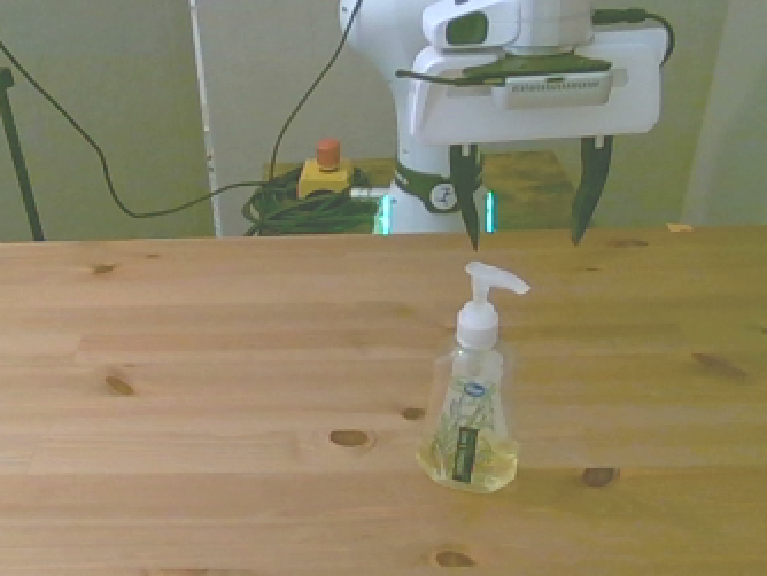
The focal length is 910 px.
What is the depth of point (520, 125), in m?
0.718
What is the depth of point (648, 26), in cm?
69.7
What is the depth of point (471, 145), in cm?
73.4
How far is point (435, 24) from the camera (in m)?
0.680
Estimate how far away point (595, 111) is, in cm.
71.3
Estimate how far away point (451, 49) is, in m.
0.678
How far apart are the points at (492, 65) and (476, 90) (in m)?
0.026
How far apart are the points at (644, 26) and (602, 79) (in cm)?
4.9
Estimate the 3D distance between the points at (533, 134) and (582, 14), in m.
0.099
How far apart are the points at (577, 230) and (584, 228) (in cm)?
0.6
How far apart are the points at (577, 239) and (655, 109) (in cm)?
12.3
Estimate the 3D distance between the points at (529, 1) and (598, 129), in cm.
12.7
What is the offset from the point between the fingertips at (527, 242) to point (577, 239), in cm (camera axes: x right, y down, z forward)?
4.0, -0.1, -1.3
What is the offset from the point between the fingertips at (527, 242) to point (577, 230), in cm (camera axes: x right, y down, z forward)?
3.9, -0.9, -1.7
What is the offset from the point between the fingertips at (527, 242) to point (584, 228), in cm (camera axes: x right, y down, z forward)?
4.4, -1.0, -1.8
